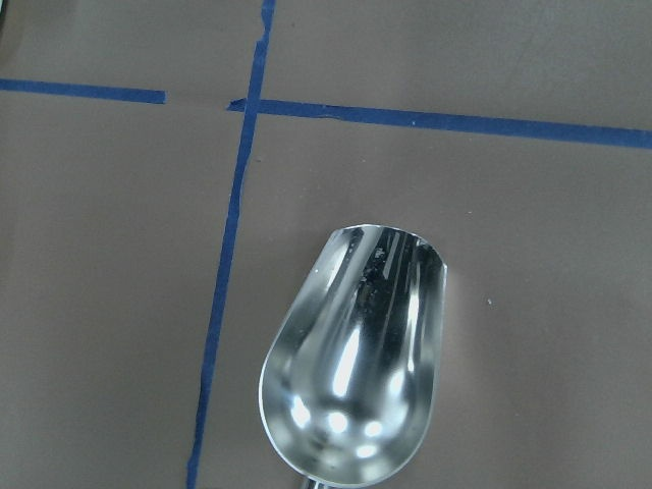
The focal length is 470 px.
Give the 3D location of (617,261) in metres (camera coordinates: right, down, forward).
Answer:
(0.162, 0.010, 0.263)

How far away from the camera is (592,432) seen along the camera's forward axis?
26.4 cm

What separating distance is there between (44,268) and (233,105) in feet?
0.675

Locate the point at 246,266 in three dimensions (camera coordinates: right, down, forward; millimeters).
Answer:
(-57, 16, 328)

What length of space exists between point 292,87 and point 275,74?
0.016m

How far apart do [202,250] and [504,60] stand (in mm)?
234

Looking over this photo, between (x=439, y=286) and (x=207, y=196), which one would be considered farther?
(x=207, y=196)

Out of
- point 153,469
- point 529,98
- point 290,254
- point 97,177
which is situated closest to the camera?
point 529,98

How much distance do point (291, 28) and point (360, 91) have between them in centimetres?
6.8

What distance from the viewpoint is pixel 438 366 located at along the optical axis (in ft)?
0.939

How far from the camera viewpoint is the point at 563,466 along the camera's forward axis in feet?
0.878

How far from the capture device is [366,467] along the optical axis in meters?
0.285

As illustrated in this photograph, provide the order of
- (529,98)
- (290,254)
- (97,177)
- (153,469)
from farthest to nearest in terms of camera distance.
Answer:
1. (97,177)
2. (153,469)
3. (290,254)
4. (529,98)

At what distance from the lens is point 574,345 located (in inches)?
10.55

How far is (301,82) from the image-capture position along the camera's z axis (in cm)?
32.0

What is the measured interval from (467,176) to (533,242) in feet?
0.180

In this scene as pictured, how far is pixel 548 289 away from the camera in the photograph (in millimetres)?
273

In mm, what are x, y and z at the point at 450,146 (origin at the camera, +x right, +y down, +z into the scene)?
(76, -60, 290)

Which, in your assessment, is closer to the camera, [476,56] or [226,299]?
[476,56]

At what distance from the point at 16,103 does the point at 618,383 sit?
1.585 ft

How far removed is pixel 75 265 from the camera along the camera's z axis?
1.216 feet

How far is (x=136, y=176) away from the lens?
35.6cm

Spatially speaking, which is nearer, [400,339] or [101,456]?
[400,339]
